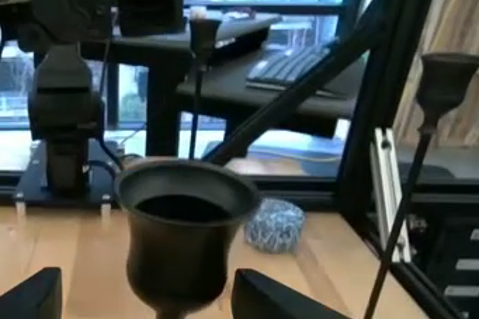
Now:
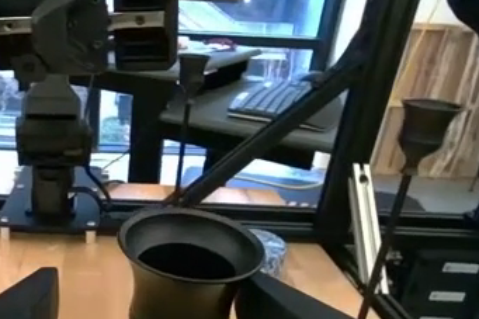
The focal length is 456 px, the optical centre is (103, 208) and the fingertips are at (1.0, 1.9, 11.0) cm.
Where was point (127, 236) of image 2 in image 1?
[121, 186]
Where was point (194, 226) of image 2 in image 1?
[191, 177]
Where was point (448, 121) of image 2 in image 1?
out of view
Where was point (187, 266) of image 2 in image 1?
[183, 214]
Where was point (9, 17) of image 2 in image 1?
out of view
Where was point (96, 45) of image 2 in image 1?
[98, 11]
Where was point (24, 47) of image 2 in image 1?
[26, 15]
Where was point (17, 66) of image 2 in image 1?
[23, 36]
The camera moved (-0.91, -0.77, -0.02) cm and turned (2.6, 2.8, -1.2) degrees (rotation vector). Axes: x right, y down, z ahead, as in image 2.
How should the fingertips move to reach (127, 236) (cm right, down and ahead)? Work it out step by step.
Same point in image 1: (121, 186)
Lens distortion: small
Corrected for the turn = (121, 186) rotated by (-2.6, -2.8, 1.2) degrees = (99, 207)
Shift in y = 207 − 236 = -29 px
Pixels from centre = 207 − 208 = -1 px
Depth = (focal length × move down − pixels from centre × move ahead) / shift = (456 × (-0.77) − (-1) × (-0.02)) / (-29) = (-351.12 − 0.02) / (-29) = -351.14 / (-29) = 12.1 cm
Right of the camera = (x − centre x) × depth / focal length = (127 − 103) × 12.1 / 456 = 0.6 cm
Down from the camera = (y − centre y) × depth / focal length = (236 − 208) × 12.1 / 456 = 0.7 cm
Offset = (right, down, depth) − fingertips = (0.6, 0.7, 12.1) − (1.0, 1.9, 11.0) = (-0.4, -1.2, 1.1) cm
If I closed now, would that point be between the fingertips? maybe
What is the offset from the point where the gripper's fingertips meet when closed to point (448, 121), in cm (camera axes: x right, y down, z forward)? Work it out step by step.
Same point in image 1: out of view, so can't triangulate
Depth ≈ 26.8 cm
Right of the camera ≈ 20.6 cm
Down from the camera ≈ -5.2 cm
Offset = (right, down, depth) − fingertips = (20.6, -5.2, 26.8) − (1.0, 1.9, 11.0) = (19.6, -7.1, 15.8) cm
If I closed now, would that point be between the fingertips? no
